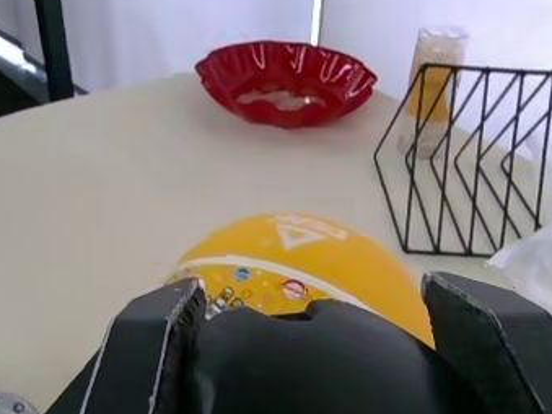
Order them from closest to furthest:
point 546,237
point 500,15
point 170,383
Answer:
1. point 170,383
2. point 546,237
3. point 500,15

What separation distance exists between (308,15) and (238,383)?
1095 millimetres

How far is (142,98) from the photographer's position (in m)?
0.883

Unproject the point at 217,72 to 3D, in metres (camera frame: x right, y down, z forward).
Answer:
(-0.081, -0.182, 0.884)

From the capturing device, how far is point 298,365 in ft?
0.241

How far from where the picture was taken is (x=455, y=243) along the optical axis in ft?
2.015

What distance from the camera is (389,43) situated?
0.990m

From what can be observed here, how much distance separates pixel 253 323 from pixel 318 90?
2.772 ft

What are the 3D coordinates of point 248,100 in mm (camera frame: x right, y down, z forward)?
(-38, -142, 875)

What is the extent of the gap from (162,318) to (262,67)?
33.94 inches

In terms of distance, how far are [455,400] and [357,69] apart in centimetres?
84.5

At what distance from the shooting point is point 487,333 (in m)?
0.074

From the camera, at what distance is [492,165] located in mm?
753

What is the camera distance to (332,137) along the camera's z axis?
80.7cm

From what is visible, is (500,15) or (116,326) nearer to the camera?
(116,326)

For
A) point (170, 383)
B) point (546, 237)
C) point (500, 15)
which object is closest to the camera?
point (170, 383)

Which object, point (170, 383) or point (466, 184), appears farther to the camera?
point (466, 184)

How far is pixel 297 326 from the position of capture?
82mm

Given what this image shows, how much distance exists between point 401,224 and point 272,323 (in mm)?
576

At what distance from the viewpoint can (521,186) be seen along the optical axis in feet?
2.336

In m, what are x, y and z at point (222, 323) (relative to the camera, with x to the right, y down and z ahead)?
(-0.007, 0.015, 0.083)

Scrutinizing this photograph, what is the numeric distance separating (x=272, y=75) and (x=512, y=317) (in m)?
0.859

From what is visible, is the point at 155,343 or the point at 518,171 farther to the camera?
the point at 518,171
